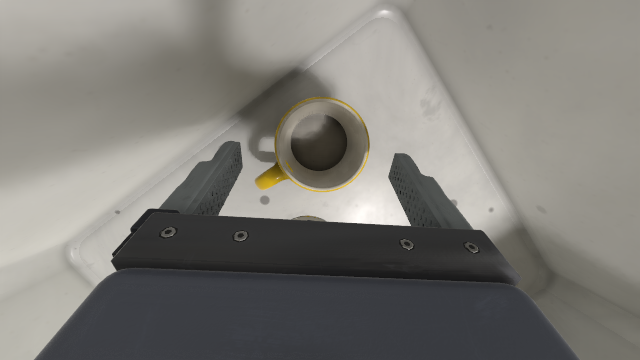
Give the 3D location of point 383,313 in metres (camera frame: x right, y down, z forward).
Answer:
(0.014, 0.030, 0.053)

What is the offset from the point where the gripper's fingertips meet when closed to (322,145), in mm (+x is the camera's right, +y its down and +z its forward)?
(5, -28, 122)

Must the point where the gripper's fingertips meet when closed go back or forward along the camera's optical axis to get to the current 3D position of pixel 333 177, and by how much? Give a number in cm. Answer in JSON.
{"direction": "forward", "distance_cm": 7.5}

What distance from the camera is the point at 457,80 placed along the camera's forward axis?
10.12 inches

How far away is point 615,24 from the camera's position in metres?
0.13

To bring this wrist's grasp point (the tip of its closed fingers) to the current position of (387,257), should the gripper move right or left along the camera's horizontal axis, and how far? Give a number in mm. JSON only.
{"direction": "right", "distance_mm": 21}

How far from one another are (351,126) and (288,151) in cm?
7.2

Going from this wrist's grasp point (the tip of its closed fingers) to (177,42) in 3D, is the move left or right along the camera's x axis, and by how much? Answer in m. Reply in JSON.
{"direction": "left", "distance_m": 0.075}

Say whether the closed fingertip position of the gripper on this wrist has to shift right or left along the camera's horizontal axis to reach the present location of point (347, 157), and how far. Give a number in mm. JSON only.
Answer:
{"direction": "right", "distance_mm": 32}

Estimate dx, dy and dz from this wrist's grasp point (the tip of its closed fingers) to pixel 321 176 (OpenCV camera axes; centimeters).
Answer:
(0.3, 1.0, 9.2)

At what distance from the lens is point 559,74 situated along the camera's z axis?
0.17 meters

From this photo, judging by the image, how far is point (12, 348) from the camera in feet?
0.74

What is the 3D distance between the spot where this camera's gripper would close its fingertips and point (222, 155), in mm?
61

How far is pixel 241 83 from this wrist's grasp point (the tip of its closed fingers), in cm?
11.7

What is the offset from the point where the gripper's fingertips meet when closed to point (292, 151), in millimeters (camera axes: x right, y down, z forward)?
(-32, -21, 122)

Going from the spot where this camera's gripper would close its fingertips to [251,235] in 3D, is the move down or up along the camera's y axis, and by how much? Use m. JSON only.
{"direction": "down", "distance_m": 0.030}

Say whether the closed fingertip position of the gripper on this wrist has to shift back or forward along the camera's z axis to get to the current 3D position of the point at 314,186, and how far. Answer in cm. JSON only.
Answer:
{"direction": "forward", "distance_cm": 4.4}

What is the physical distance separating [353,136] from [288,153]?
7.0 centimetres

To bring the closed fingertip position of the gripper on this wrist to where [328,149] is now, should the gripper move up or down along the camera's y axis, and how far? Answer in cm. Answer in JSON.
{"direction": "up", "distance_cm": 2.3}

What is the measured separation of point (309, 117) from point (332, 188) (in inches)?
4.42
